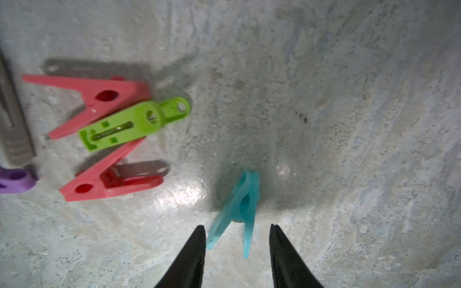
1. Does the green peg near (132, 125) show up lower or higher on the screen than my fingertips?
Higher
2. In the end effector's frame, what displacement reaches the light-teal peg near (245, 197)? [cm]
Right: 0.7 cm, up: 1.8 cm and forward: 1.0 cm
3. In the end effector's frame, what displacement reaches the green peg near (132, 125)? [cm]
Left: 4.6 cm, up: 6.2 cm and forward: 0.6 cm
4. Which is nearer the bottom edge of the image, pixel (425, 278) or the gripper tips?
Pixel (425, 278)
